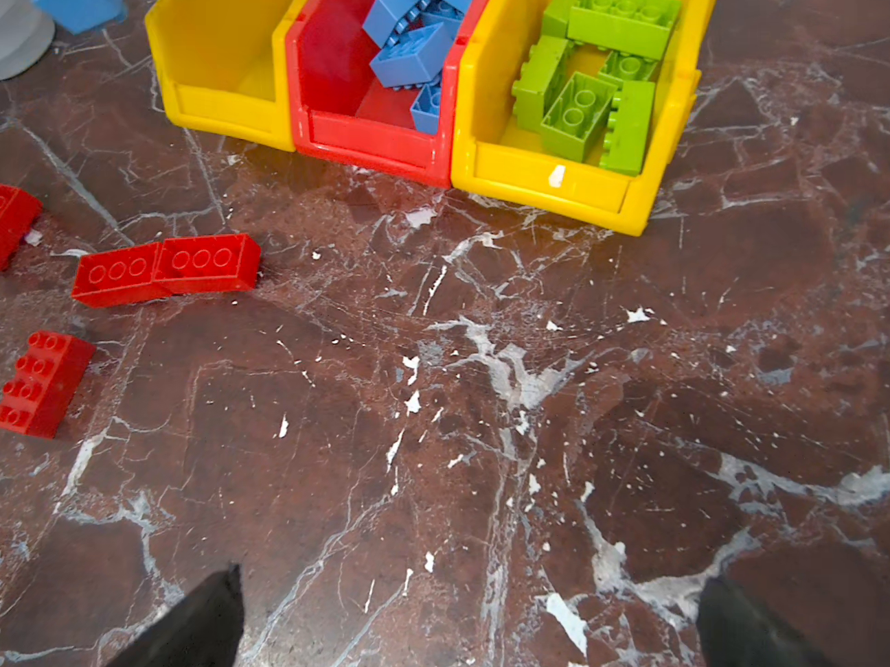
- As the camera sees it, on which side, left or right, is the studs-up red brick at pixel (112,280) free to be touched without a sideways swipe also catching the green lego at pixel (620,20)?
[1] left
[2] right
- [1]
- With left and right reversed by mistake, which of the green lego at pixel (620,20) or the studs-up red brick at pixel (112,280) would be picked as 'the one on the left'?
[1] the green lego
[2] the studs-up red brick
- [1]
